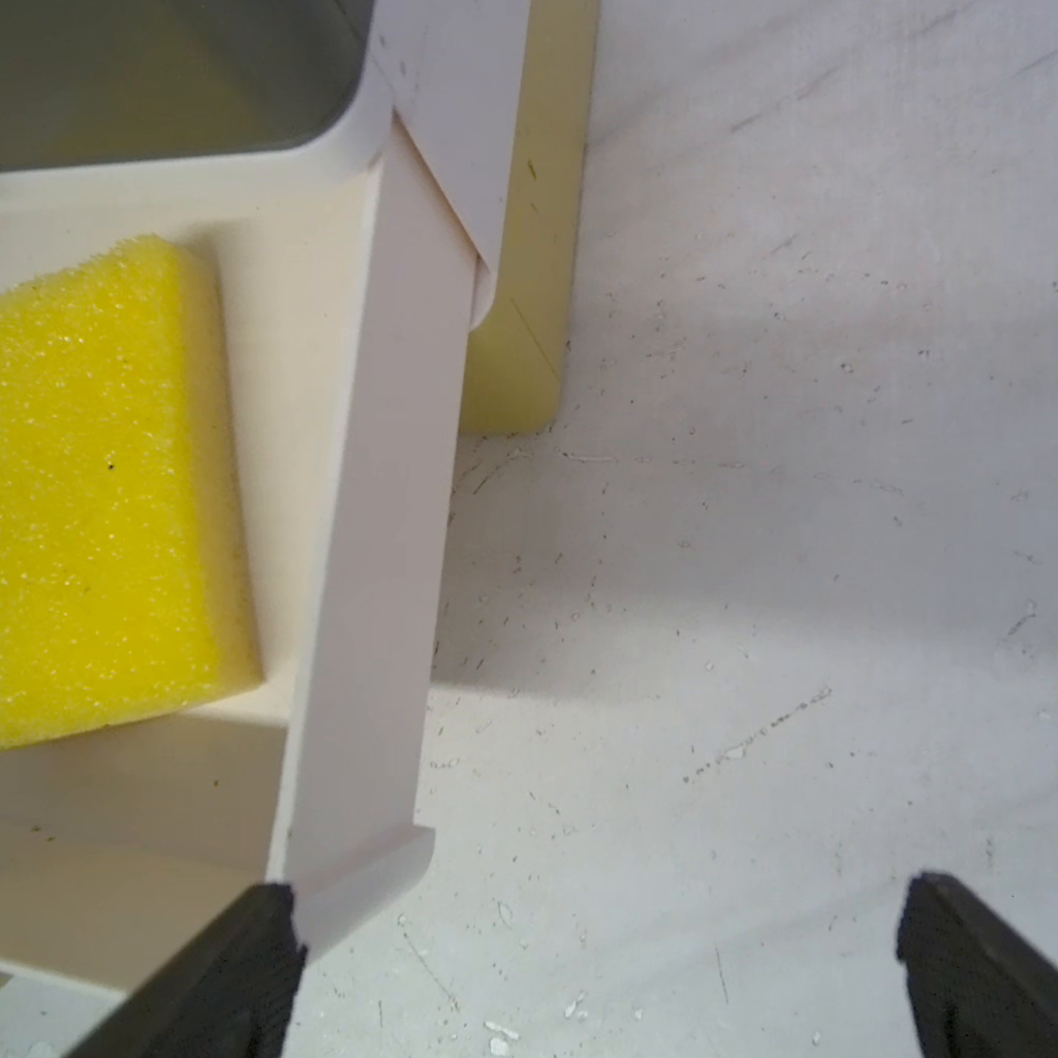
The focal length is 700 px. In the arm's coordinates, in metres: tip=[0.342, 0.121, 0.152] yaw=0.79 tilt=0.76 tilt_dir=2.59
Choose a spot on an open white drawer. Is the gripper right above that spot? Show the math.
Open white drawer: pixel (384, 558)
Spot straight below the gripper: (685, 810)
Error right in the picture ≈ -0.053 m
Error up in the picture ≈ 0.055 m
Picture right, in the arm's axes = (cos(yaw), sin(yaw)) = (cos(0.79), sin(0.79)) = (0.704, 0.710)
Picture up, in the arm's axes = (-sin(yaw), cos(yaw)) = (-0.710, 0.704)
Move = error right · picture right + error up · picture up = -0.053 · (0.704, 0.710) + 0.055 · (-0.710, 0.704) = (-0.076, 0.001) m
New position = tip + move = (0.342, 0.121) + (-0.076, 0.001) = (0.266, 0.122) m
Distance to move = √((-0.076)² + 0.001²) = 0.076 m
Lined up (within 0.02 m)? 0.076 ≥ 0.02, so no
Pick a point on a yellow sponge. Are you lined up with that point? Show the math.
Yellow sponge: pixel (100, 496)
Spot straight below the gripper: (685, 810)
Error right in the picture ≈ -0.138 m
Error up in the picture ≈ 0.075 m
Picture right, in the arm's axes = (cos(yaw), sin(yaw)) = (cos(0.79), sin(0.79)) = (0.704, 0.710)
Picture up, in the arm's axes = (-sin(yaw), cos(yaw)) = (-0.710, 0.704)
Move = error right · picture right + error up · picture up = -0.138 · (0.704, 0.710) + 0.075 · (-0.710, 0.704) = (-0.150, -0.045) m
New position = tip + move = (0.342, 0.121) + (-0.150, -0.045) = (0.192, 0.076) m
Distance to move = √((-0.150)² + (-0.045)²) = 0.157 m
Lined up (within 0.02 m)? 0.157 ≥ 0.02, so no
